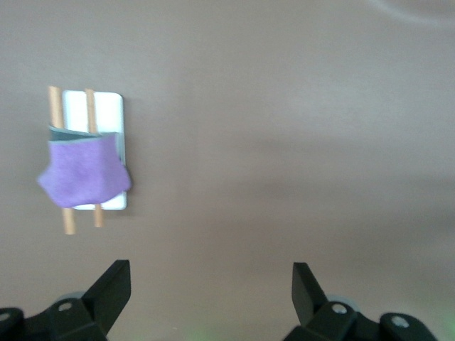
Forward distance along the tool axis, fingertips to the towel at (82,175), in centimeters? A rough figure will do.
29
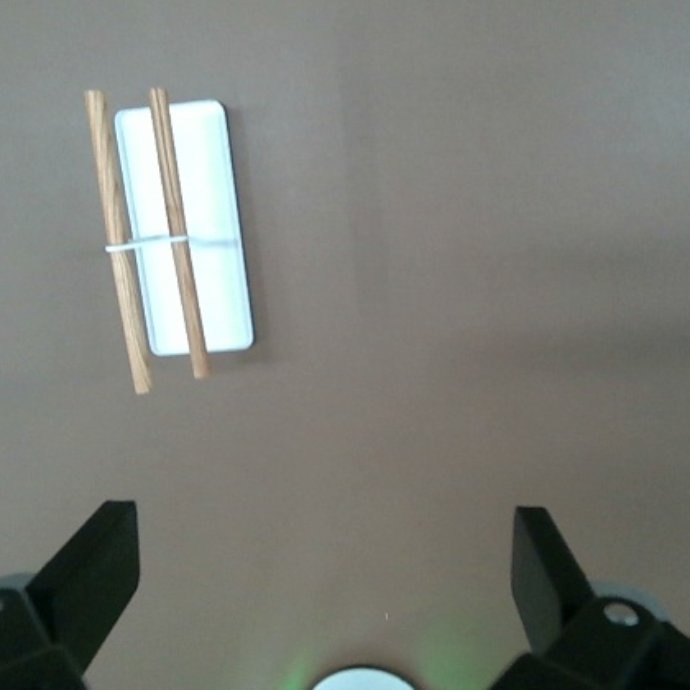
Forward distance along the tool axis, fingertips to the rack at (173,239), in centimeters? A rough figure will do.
37
